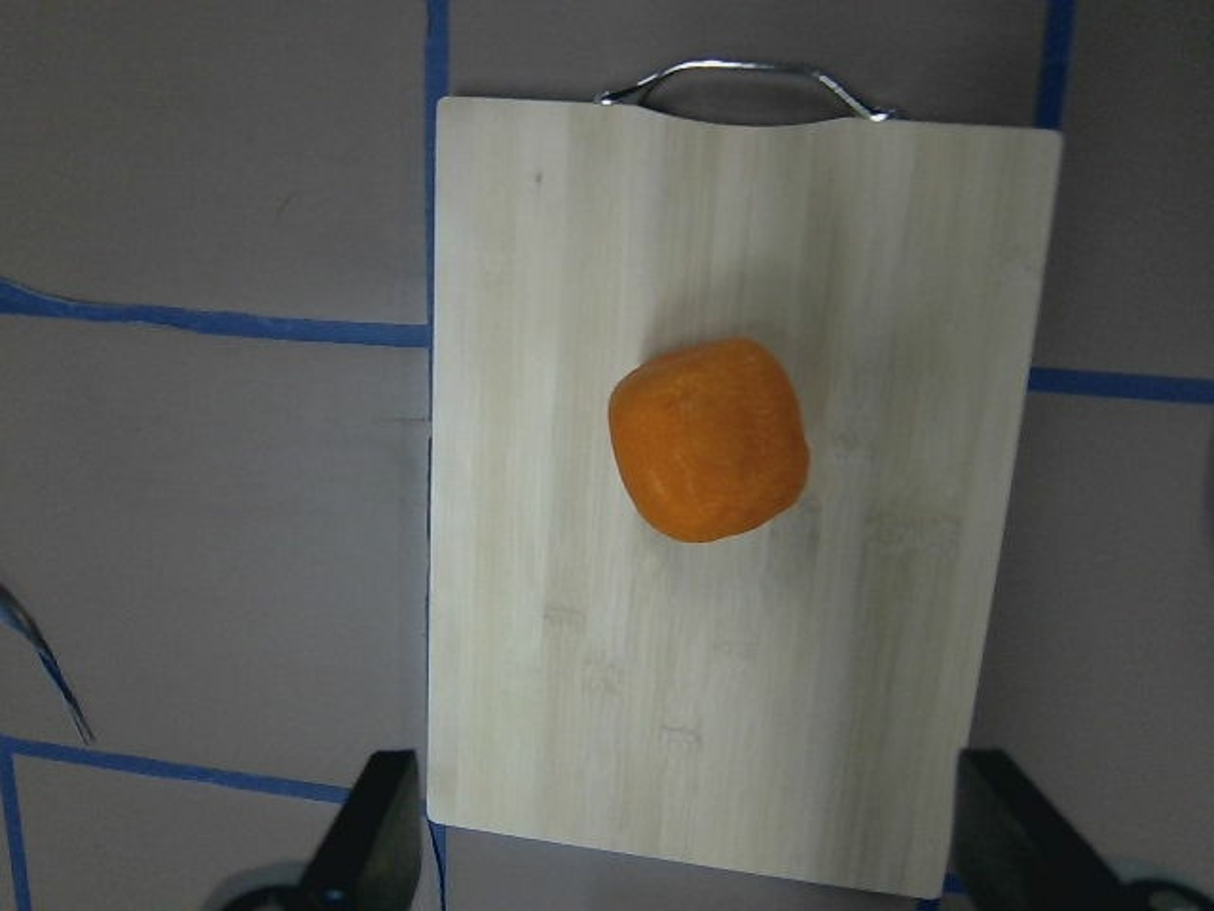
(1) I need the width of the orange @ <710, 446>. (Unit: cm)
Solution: ~6.7 centimeters
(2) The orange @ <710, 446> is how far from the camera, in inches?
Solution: ~11.8 inches
